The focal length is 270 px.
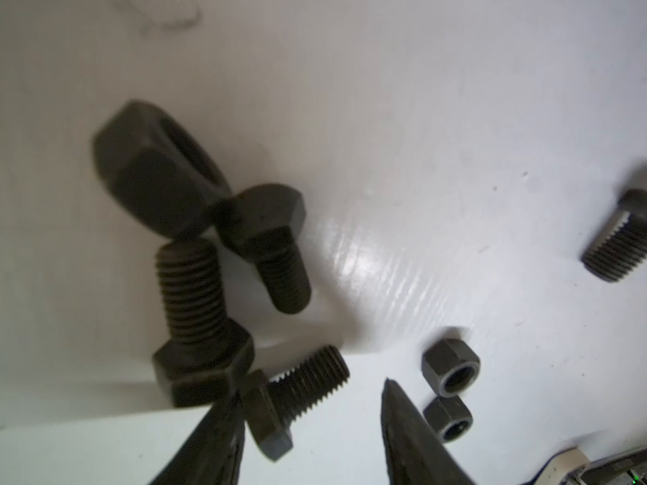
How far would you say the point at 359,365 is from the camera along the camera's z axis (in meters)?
0.110

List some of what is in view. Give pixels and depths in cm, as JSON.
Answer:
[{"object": "black hexagonal nut", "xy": [154, 167], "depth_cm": 4.0}, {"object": "short black hex-head bolt", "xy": [296, 399], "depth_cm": 8.9}, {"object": "white tabletop", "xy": [473, 146], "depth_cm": 7.7}]

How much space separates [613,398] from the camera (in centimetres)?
22.5

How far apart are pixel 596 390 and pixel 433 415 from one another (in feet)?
0.526

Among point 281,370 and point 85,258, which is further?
point 281,370

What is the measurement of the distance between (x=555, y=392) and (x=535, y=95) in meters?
0.191

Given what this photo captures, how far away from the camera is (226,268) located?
74 mm

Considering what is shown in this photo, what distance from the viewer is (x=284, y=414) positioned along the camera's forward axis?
3.43 inches

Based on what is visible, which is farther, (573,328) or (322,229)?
(573,328)

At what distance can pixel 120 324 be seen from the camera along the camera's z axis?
71mm

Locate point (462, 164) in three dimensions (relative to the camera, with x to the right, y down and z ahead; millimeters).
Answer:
(40, -21, 79)

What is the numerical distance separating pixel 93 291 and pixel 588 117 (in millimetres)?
145

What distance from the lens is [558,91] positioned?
77 millimetres

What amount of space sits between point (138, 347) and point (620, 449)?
50.8 centimetres

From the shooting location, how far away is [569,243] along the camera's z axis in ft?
0.368

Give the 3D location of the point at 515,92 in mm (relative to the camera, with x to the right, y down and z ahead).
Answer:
(51, -37, 73)

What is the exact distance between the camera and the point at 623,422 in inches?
10.75

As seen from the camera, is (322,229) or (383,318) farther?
(383,318)
